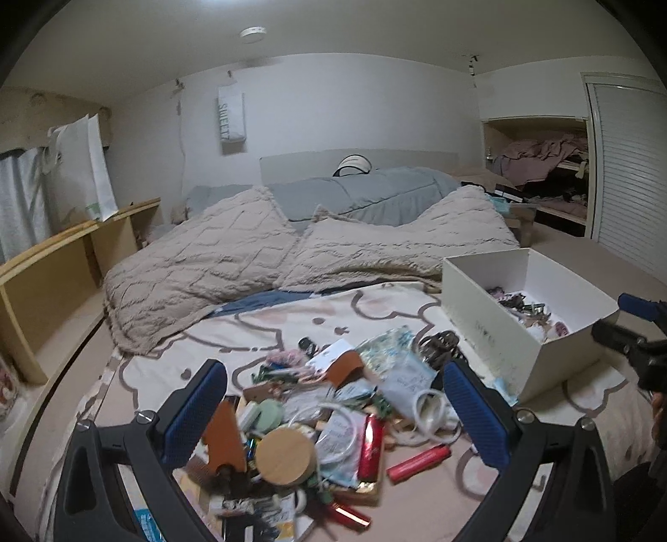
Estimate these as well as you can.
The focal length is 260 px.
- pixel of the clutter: (318,403)
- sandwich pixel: not in this picture
